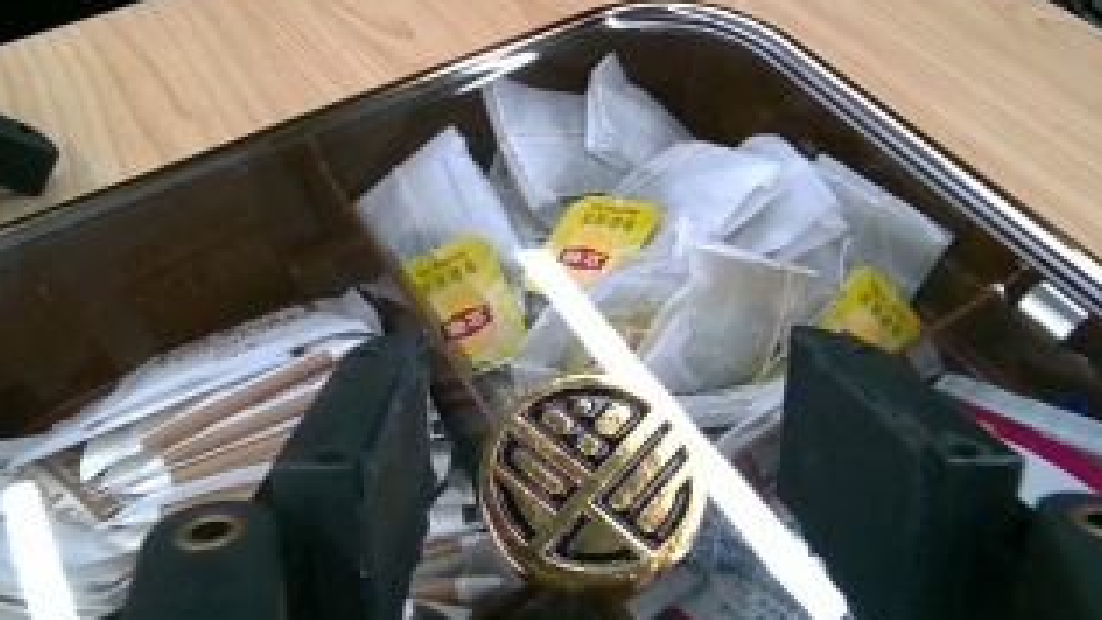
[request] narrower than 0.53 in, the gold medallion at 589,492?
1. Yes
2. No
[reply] 2
